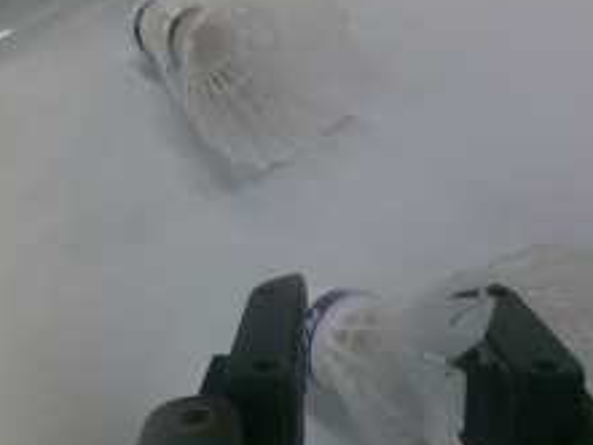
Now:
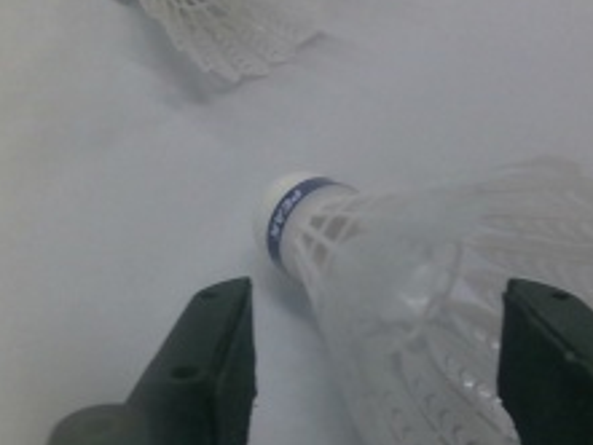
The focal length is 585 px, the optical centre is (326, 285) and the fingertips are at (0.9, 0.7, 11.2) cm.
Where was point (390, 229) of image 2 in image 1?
[410, 328]
